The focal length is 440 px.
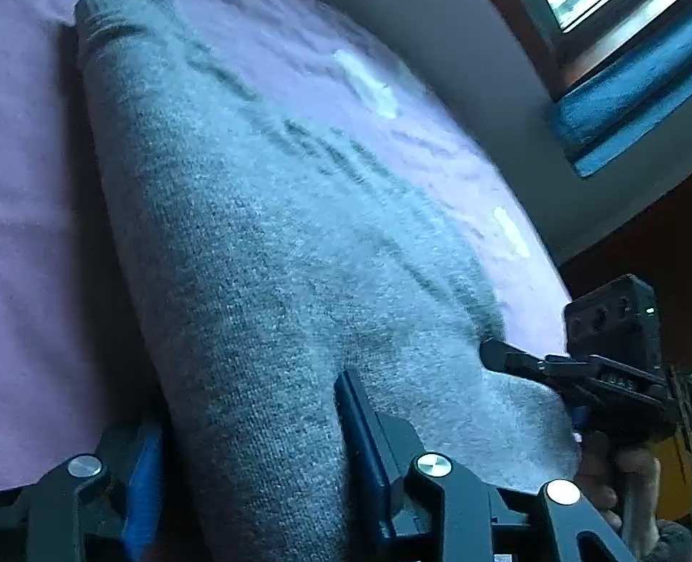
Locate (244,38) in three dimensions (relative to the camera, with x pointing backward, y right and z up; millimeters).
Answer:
(-290, -70, 183)

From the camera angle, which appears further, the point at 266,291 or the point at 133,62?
the point at 133,62

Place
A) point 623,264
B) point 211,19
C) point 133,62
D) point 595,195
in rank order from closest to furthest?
point 133,62 < point 211,19 < point 595,195 < point 623,264

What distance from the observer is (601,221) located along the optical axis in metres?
2.18

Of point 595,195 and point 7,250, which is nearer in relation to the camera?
point 7,250

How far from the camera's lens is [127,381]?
10.6 centimetres

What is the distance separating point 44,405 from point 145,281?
0.04 metres

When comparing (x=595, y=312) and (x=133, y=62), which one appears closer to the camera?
(x=133, y=62)

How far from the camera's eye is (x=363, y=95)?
432 mm

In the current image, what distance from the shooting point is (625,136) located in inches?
41.62

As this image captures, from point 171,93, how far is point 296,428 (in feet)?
0.39

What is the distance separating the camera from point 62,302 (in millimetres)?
101

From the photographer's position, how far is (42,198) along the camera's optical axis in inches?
4.27

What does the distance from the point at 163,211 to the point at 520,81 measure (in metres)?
1.11

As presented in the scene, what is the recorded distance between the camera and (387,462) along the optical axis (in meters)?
0.09

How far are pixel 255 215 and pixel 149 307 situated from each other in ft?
0.13

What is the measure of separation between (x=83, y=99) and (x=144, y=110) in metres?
0.04

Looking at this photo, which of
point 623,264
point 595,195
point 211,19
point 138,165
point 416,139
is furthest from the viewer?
point 623,264

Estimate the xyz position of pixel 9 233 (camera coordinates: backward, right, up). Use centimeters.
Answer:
(-9.5, -9.2, 1.3)

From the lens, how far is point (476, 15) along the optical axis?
75.2 centimetres

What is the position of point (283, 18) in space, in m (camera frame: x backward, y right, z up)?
(-0.380, -0.051, 0.261)

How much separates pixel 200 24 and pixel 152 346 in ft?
0.81

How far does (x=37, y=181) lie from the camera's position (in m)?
0.11
